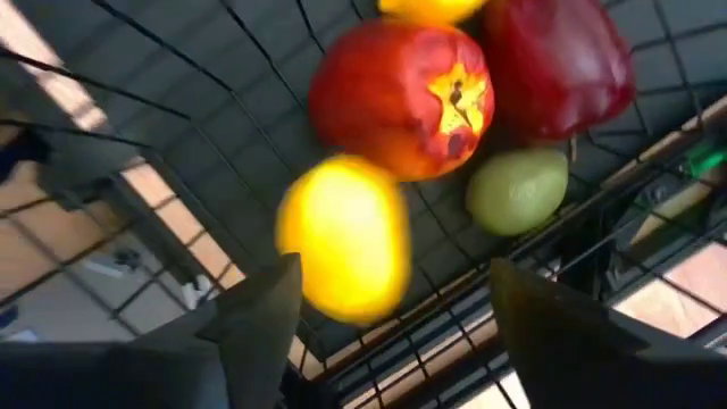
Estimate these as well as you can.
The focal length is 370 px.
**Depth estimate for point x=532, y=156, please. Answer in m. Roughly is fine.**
0.20 meters.

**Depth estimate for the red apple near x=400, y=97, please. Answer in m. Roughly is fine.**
0.14 meters.

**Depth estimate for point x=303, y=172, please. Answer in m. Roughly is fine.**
0.23 meters.

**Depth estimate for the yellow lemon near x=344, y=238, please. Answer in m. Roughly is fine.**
0.14 meters.

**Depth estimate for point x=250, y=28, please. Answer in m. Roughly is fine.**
0.21 meters.

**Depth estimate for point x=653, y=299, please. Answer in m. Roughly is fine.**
0.28 meters.

